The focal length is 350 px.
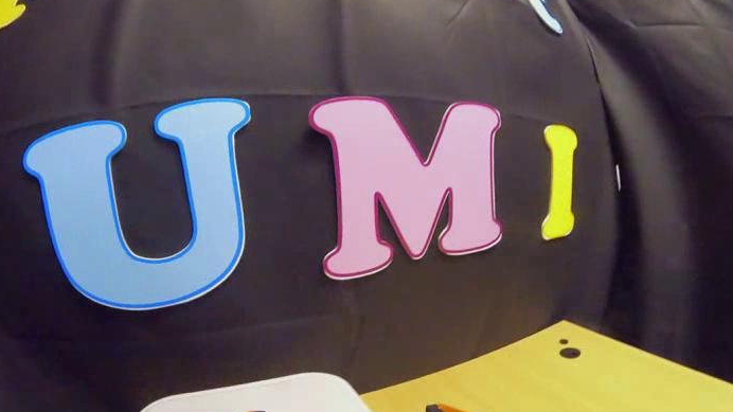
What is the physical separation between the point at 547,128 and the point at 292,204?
59.1 centimetres

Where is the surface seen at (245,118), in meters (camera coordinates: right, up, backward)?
(-0.165, 0.144, -0.439)

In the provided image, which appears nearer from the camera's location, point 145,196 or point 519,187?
point 145,196

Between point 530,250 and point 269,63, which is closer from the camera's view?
point 269,63

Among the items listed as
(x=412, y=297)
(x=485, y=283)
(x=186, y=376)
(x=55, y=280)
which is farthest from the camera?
(x=485, y=283)

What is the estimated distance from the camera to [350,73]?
50.1cm

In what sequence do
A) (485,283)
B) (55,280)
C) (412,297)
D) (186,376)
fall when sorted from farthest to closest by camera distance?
(485,283)
(412,297)
(186,376)
(55,280)

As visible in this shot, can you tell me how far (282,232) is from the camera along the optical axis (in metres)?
0.48

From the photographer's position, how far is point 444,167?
1.882ft

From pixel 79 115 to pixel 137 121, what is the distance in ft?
0.30

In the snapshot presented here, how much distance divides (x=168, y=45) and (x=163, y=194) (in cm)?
25.2

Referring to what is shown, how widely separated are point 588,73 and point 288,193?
93.6 cm

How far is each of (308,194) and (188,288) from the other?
0.23 meters

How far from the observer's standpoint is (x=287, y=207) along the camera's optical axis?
47.9 centimetres

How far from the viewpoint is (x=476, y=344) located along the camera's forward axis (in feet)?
2.26

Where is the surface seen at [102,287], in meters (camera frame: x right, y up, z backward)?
(-0.367, -0.113, -0.353)

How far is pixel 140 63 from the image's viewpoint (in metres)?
0.36

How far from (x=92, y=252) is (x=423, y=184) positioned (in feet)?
1.71

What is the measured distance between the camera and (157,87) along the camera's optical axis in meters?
0.38

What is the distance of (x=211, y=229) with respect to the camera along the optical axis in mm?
429

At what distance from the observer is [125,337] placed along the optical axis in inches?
15.18

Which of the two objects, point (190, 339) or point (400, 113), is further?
point (400, 113)

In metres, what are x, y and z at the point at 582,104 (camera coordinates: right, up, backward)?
(0.579, 0.336, -0.749)
